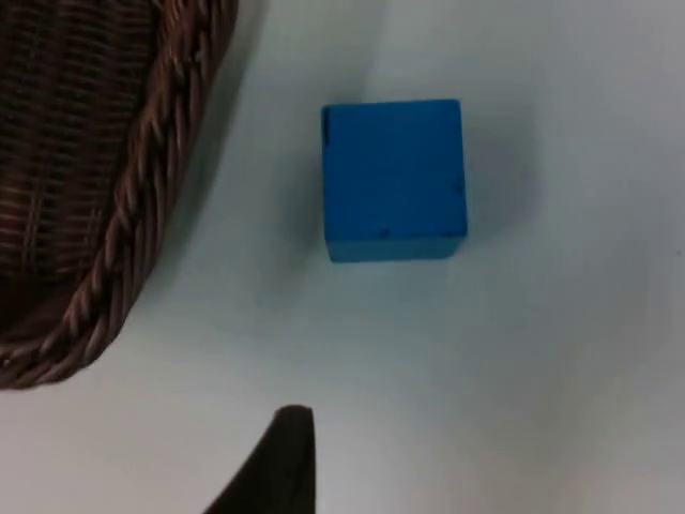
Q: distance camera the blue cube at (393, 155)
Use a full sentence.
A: The camera is separated from the blue cube at (393, 155) by 0.230 m.
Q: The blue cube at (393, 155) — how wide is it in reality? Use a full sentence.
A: The width of the blue cube at (393, 155) is 0.049 m.
